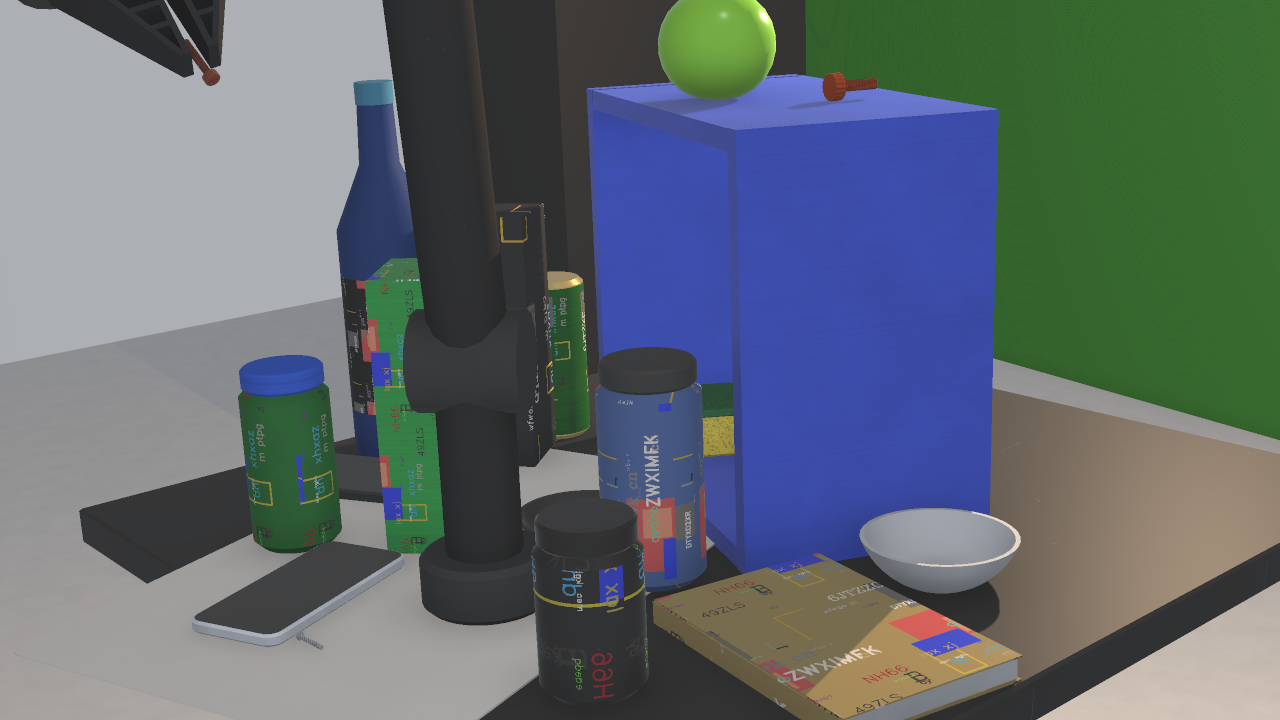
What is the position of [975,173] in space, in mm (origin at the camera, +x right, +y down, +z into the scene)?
(214, -119, 997)

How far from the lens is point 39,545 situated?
3.643 metres

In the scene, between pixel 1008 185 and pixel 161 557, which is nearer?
pixel 161 557

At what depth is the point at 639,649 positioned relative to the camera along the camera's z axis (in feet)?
2.792

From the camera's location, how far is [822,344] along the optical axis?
0.992 meters

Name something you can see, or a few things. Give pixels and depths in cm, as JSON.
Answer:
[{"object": "bowl", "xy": [939, 547], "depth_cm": 102.8}, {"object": "bolt", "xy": [840, 86], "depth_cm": 107.0}]

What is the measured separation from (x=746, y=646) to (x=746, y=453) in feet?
0.501

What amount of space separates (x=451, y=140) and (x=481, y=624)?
0.973 ft

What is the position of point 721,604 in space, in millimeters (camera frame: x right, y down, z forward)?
(49, 147, 937)

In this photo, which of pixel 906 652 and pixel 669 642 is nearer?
pixel 906 652

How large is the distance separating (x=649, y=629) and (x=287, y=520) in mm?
281

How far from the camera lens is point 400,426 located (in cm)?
104.7

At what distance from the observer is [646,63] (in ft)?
9.850

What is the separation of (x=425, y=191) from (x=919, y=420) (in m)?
0.365

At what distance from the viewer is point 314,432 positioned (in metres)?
1.061

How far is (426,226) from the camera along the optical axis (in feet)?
2.917

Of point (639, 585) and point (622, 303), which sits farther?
point (622, 303)

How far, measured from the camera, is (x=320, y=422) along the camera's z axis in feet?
3.494
